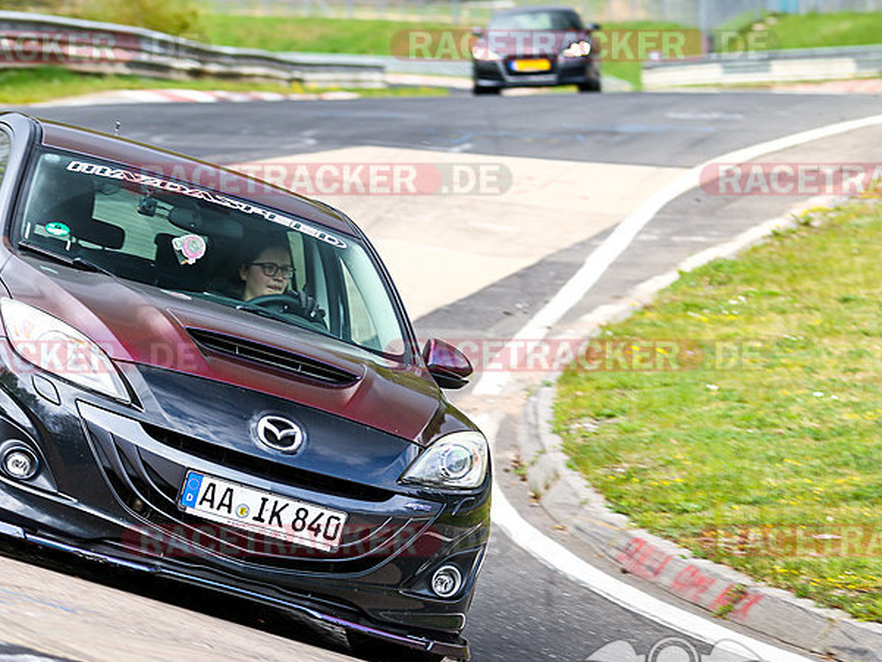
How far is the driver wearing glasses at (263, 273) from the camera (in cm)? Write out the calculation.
Edges: (268, 246), (268, 296)
Actual span ≈ 20.4 cm
Span in the image = 296 - 246 = 50 px
Focal length ≈ 3090 px
Depth = focal length × actual span / span in the image = 3090 × 20.4 / 50 = 1260.7 cm
